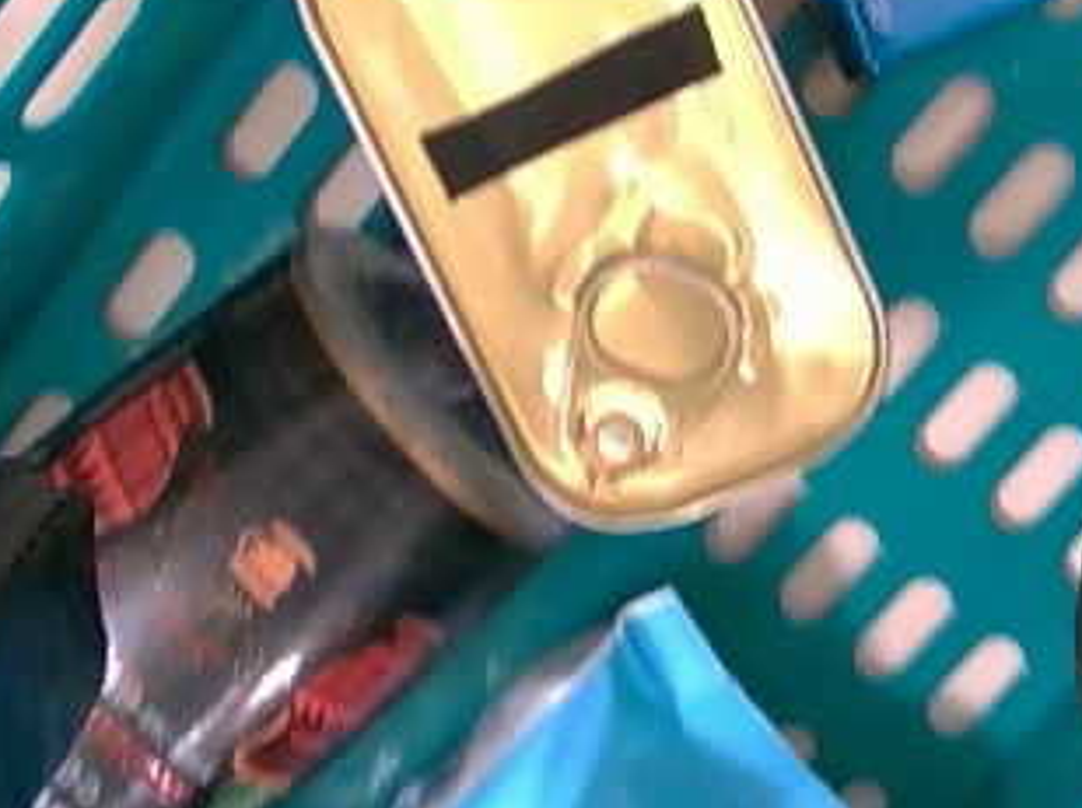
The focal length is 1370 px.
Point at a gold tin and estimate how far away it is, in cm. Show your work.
Pixel: (548, 54)
Edges: (409, 237), (777, 65)
Apparent span = √((777 - 409)² + (237 - 65)²) = 406 px
Real span ≈ 5.6 cm
Distance from the camera = focal length · real span / apparent span = 1370 · 5.6 / 406 = 18.9 cm
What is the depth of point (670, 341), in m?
0.193
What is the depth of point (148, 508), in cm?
18.2
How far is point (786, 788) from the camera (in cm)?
22.9
